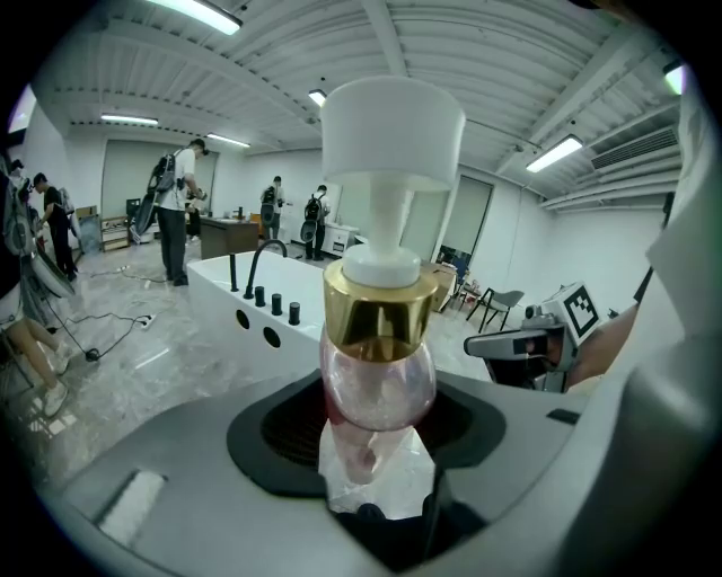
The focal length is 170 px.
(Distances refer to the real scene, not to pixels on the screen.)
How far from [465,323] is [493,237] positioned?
2.079 meters

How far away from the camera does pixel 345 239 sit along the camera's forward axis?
3.568m

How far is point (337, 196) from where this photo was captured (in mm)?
3856

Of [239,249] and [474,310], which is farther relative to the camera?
[474,310]

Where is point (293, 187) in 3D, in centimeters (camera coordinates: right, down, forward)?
(-184.6, -268.4, 403.2)

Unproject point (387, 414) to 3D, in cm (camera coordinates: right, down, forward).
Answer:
(1.2, 6.3, 7.2)

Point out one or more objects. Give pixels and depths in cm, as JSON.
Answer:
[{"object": "pink pump bottle", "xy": [377, 384], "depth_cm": 7.1}]

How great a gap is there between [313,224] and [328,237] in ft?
2.005

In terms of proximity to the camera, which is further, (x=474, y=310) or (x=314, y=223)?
(x=314, y=223)

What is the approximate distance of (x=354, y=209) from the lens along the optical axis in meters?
3.901

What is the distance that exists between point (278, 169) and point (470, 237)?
5331 millimetres

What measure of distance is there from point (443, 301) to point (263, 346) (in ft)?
7.573

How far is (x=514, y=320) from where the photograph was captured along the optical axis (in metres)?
2.531

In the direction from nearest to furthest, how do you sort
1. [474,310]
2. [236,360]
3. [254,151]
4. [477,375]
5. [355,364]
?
[355,364]
[236,360]
[477,375]
[474,310]
[254,151]

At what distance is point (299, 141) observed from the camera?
352.0cm

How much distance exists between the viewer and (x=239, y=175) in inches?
167.02

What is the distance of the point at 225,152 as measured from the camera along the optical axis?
3.399 meters

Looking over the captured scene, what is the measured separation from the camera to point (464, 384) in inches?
2.94
